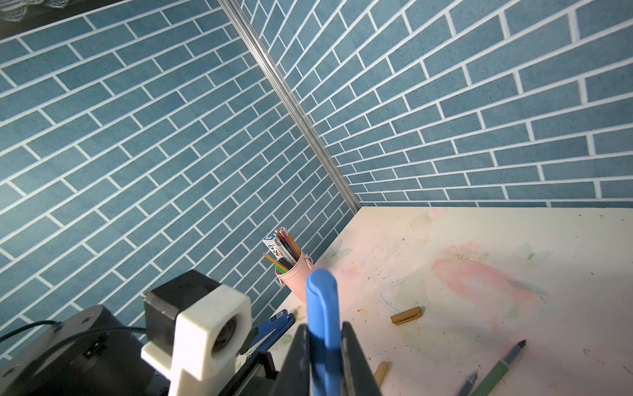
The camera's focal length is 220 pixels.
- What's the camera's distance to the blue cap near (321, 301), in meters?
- 0.082 m
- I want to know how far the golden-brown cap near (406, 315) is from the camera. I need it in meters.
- 0.414 m
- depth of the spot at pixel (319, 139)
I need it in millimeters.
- 796 mm
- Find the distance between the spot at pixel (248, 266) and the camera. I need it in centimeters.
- 69.0 cm
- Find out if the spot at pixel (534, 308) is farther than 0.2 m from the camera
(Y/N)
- Y
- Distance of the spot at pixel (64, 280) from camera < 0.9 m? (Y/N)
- Y
